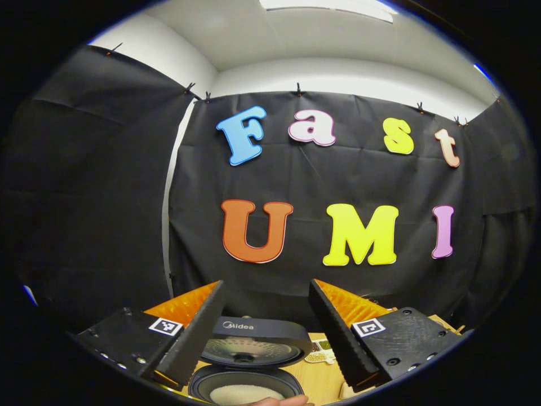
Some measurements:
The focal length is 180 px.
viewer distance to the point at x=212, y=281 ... 65.5 cm.
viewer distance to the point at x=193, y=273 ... 69.0 cm.
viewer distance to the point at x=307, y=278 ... 62.1 cm.
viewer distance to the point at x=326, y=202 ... 67.3 cm.
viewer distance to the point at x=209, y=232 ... 71.2 cm.
